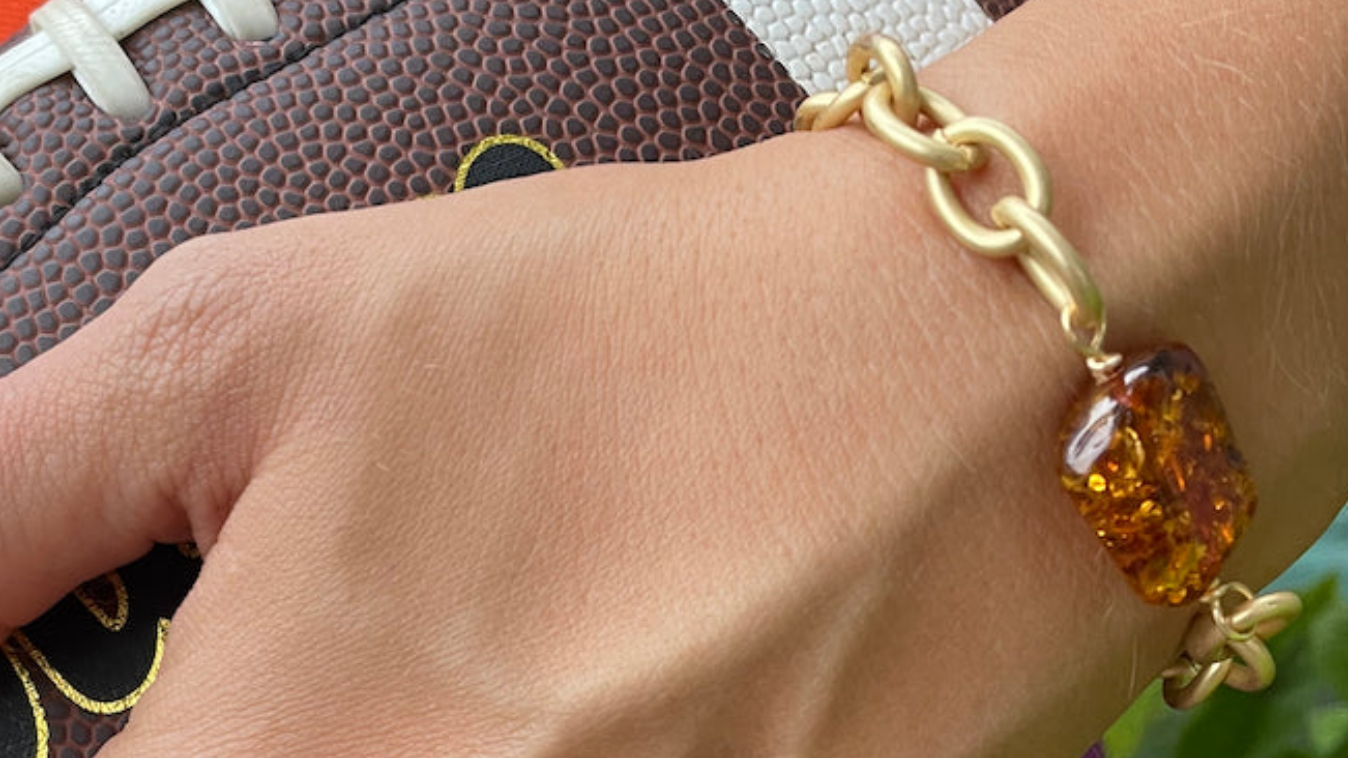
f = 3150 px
To grasp the amber stone bead @ (1158, 471), the gripper must open about 0.015 metres.
The distance between the lens and the gold chain bracelet @ (1125, 409) is 0.274 metres.
The actual length of the gold chain bracelet @ (1125, 409) is close to 0.066 metres.
Measured along its longest side, the amber stone bead @ (1158, 471) is about 0.022 metres.
